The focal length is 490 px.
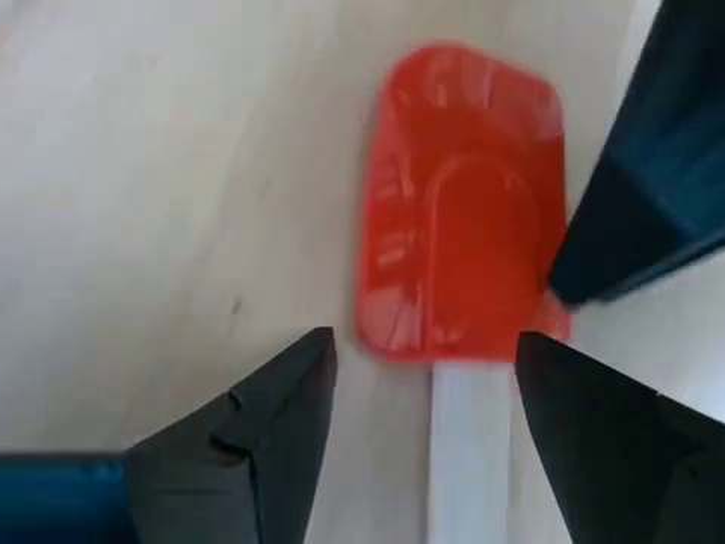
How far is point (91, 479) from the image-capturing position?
3.5 centimetres

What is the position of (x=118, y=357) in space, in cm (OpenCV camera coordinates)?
(-4.8, 1.7, 9.9)

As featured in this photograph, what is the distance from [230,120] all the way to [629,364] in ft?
0.445

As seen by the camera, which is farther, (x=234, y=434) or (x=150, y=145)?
(x=150, y=145)

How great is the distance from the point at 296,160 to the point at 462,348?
0.062 metres

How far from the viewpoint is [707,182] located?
95mm

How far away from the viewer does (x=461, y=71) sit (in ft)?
0.447

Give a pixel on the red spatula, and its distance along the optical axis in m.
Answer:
[465, 204], 0.131 m

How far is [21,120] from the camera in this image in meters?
0.100

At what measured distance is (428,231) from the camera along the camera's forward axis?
126mm

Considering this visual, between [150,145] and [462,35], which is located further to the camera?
[462,35]

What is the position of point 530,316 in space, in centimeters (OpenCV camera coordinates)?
(4.7, 1.2, 13.4)

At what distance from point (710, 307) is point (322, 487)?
0.493ft

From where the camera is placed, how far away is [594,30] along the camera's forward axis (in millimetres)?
170

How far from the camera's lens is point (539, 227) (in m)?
0.138

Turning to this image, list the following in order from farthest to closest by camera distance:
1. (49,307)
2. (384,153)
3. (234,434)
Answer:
(384,153)
(49,307)
(234,434)

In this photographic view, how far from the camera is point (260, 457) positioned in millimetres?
61

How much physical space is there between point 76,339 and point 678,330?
0.574 ft
